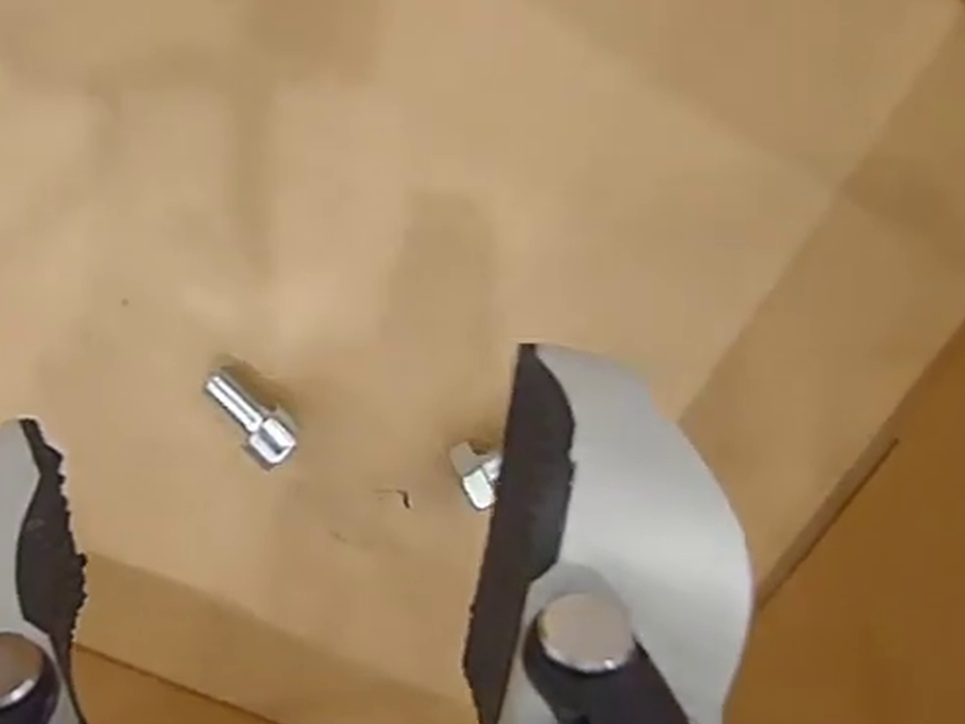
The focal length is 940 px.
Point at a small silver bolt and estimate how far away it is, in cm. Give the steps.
Pixel: (265, 428)
Edge pixels: (218, 367), (286, 458)
Apparent size = sqrt((286 - 218)**2 + (458 - 367)**2) = 114 px
Physical size ~ 2.3 cm
Depth = focal length * physical size / apparent size = 940 * 2.3 / 114 = 19.0 cm
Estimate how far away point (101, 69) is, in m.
0.167
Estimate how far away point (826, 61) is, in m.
0.164
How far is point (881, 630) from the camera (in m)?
0.174
